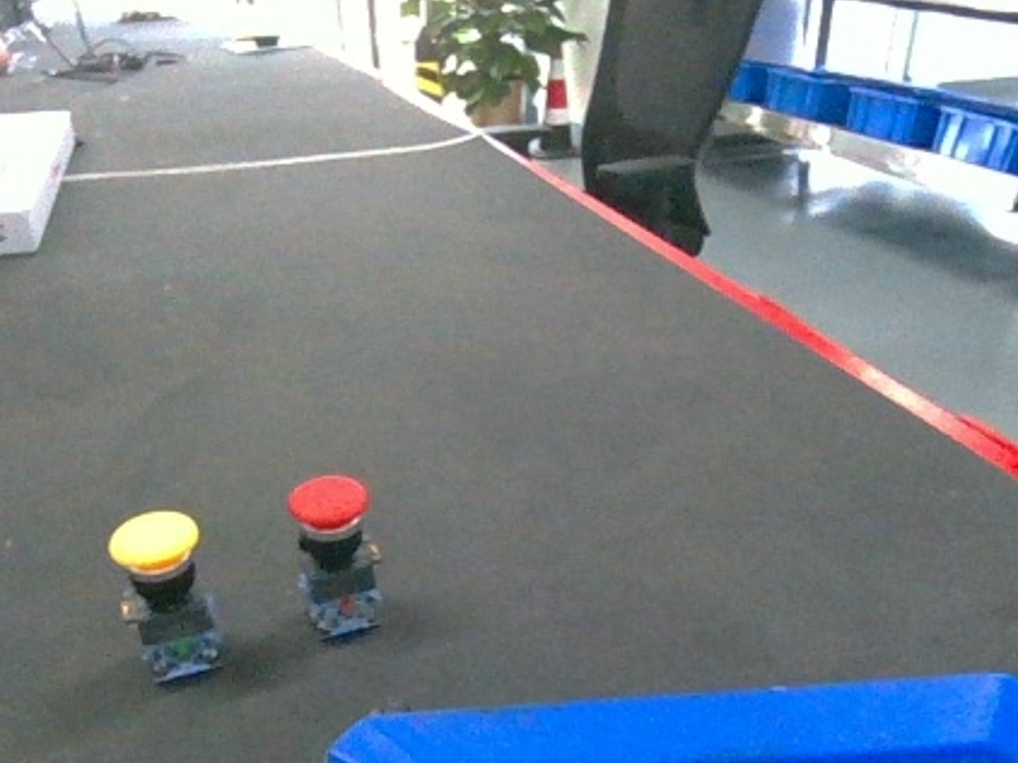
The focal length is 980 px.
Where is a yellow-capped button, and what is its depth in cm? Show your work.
Pixel: (150, 544)
Edge pixels: (109, 543), (196, 543)
Size in the image = 196 - 109 = 87 px
True size ~ 3.9 cm
Depth = focal length * true size / size in the image = 980 * 3.9 / 87 = 43.9 cm
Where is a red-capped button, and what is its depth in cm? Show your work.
Pixel: (329, 503)
Edge pixels: (288, 504), (367, 504)
Size in the image = 367 - 288 = 79 px
True size ~ 3.8 cm
Depth = focal length * true size / size in the image = 980 * 3.8 / 79 = 47.1 cm
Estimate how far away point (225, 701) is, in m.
0.462
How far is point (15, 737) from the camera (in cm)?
44.4
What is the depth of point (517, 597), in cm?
53.2
